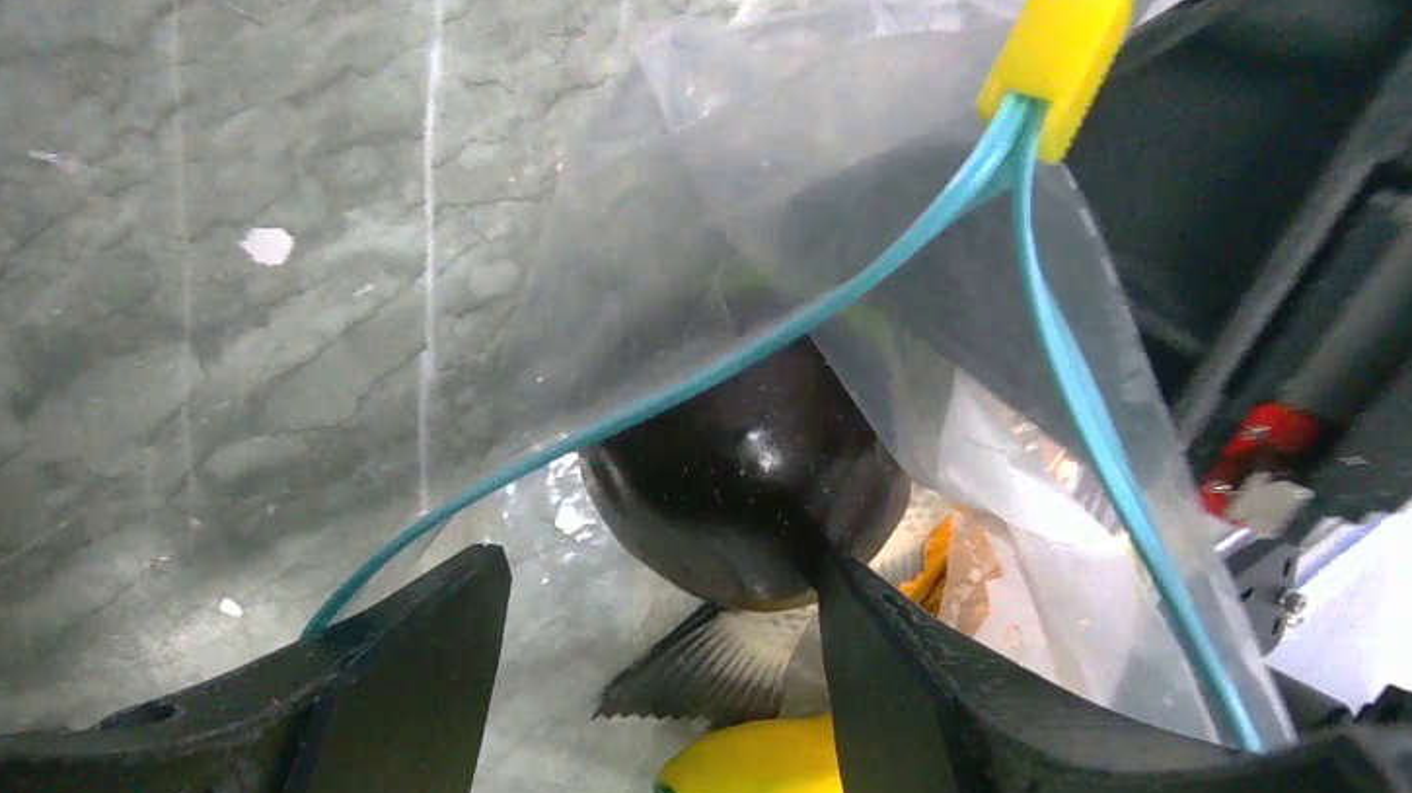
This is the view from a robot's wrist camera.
the dark round fruit width estimate = 0.05 m.
